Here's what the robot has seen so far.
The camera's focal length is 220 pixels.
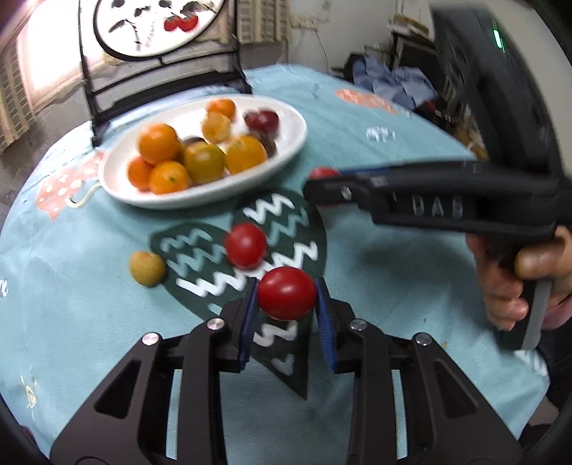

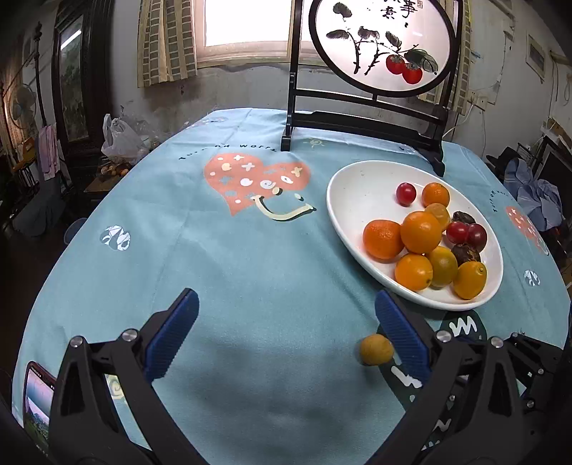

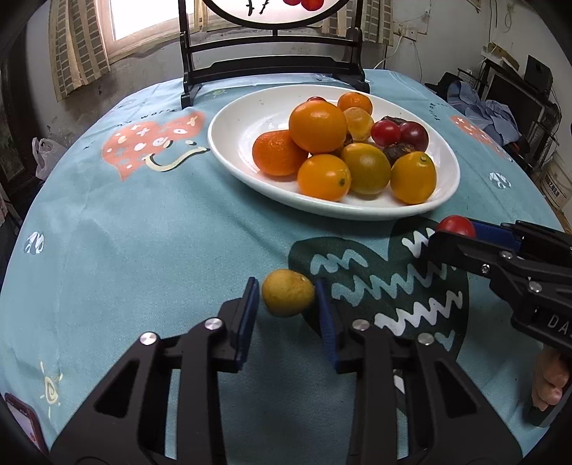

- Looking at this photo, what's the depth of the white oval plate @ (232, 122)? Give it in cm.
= 21.8
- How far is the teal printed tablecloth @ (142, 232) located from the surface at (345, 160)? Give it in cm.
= 16.2
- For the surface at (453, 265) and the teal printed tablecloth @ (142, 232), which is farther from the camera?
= teal printed tablecloth @ (142, 232)
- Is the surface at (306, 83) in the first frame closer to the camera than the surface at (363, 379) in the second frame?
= Nope.
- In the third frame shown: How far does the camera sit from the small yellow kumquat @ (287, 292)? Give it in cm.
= 10.4
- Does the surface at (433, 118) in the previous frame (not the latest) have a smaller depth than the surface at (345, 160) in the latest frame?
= Nope.
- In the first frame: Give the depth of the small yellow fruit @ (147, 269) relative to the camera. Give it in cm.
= 12.9
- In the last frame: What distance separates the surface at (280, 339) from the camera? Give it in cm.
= 10.9
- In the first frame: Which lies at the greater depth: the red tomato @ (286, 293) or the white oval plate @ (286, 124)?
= white oval plate
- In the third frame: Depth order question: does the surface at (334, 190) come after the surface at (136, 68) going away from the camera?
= Nope.
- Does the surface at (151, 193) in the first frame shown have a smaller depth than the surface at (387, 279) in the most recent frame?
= Nope.
